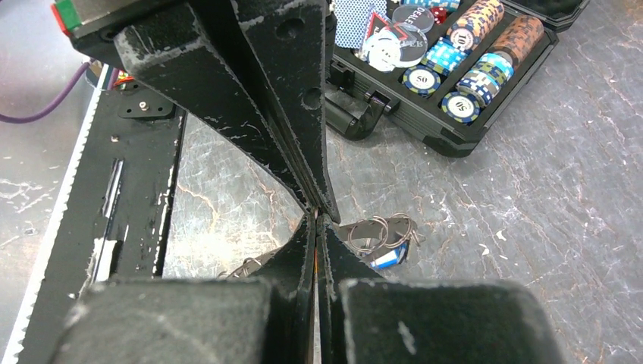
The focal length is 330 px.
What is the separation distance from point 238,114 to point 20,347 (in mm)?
365

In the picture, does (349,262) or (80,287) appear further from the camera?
(80,287)

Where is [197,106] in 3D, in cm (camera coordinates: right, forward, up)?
(-3.7, 9.8, 2.3)

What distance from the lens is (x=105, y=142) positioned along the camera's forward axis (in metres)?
0.396

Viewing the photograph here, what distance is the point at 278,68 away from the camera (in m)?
0.095

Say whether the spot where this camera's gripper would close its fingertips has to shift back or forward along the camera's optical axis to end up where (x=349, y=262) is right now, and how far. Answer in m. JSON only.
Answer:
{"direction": "back", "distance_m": 0.059}

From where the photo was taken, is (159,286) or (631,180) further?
(631,180)

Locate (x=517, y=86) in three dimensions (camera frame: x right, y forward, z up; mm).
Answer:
(218, 359, 106)

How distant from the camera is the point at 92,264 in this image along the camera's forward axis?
0.334m

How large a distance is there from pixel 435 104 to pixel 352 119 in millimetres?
90

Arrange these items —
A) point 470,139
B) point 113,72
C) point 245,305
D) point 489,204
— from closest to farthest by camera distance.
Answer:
point 245,305 → point 470,139 → point 489,204 → point 113,72

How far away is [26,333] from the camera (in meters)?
0.308

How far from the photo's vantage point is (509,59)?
35.9 centimetres

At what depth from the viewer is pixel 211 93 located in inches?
3.73

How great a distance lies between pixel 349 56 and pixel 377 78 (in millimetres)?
45

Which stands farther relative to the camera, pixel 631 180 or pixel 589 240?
pixel 631 180

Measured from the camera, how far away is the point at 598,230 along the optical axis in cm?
33.6

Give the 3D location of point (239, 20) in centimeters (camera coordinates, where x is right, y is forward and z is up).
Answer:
(-1.9, 7.5, 3.7)

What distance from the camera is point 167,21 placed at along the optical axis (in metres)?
0.076

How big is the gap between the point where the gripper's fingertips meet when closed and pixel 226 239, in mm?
222

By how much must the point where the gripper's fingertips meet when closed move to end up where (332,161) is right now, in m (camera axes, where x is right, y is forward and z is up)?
(0.016, 0.231, 0.041)

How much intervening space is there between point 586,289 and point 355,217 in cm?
23.1

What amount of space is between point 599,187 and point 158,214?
0.485 metres

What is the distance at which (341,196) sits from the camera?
361mm

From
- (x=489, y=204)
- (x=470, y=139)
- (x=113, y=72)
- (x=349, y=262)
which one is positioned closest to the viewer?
(x=349, y=262)

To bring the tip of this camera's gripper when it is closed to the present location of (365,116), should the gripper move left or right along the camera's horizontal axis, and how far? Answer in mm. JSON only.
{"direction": "right", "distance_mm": 52}

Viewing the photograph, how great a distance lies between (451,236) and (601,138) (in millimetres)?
228
